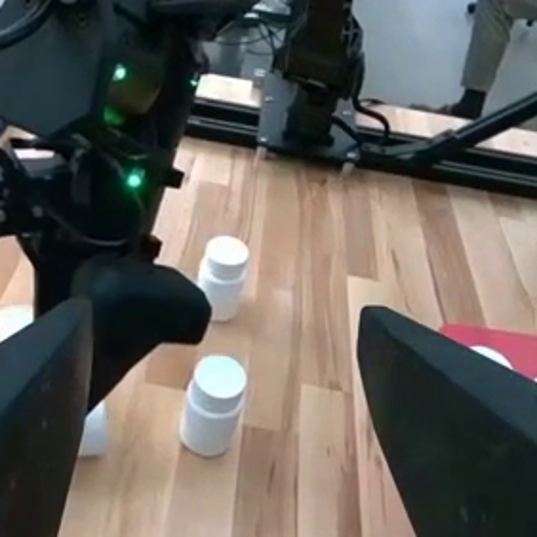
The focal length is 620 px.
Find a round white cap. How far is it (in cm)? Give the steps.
Pixel: (219, 376)
Endpoints: (210, 412), (225, 357)
Apparent span = √((225 - 210)² + (412 - 357)²) = 57 px
Actual span ≈ 3.8 cm
Depth = focal length × actual span / apparent span = 620 × 3.8 / 57 = 41.3 cm
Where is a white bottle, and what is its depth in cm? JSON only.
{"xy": [223, 263], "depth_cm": 50.8}
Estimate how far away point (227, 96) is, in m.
0.86
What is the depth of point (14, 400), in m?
0.07
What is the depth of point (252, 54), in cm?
251.2
